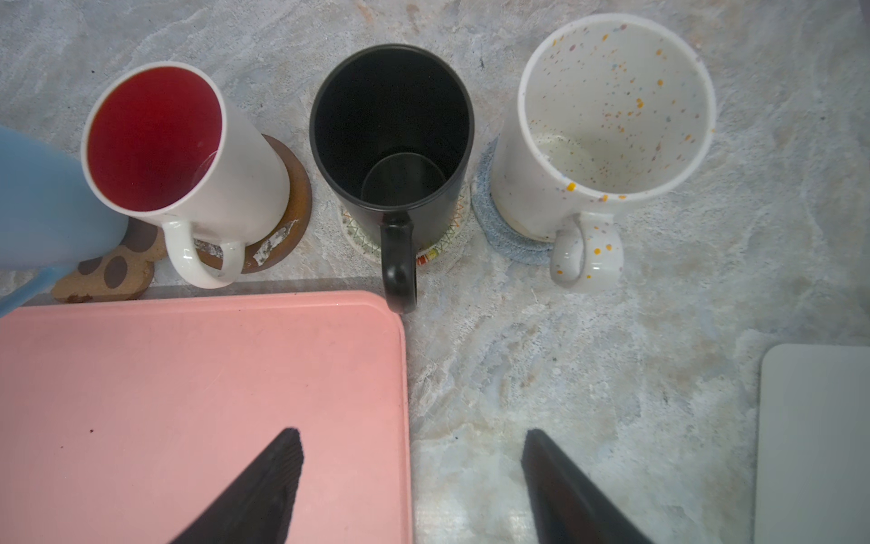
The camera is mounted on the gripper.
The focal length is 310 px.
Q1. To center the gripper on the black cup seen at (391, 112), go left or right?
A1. left

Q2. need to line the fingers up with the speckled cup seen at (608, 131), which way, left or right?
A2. right

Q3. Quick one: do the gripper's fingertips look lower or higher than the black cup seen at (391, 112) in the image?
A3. lower

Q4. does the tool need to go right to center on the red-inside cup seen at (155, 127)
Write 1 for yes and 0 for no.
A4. 0

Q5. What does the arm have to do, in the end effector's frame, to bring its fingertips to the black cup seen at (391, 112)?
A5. 1.8 centimetres to the left, 8.6 centimetres up, 15.9 centimetres forward

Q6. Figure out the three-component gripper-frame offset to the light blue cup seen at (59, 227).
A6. 24.6 centimetres to the left, 2.0 centimetres up, 13.5 centimetres forward

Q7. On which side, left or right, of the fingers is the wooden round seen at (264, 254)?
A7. left

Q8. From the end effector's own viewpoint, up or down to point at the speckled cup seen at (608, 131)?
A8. up

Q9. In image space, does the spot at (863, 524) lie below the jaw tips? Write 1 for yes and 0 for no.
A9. 1

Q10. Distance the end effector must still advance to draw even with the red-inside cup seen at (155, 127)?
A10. 15.9 centimetres

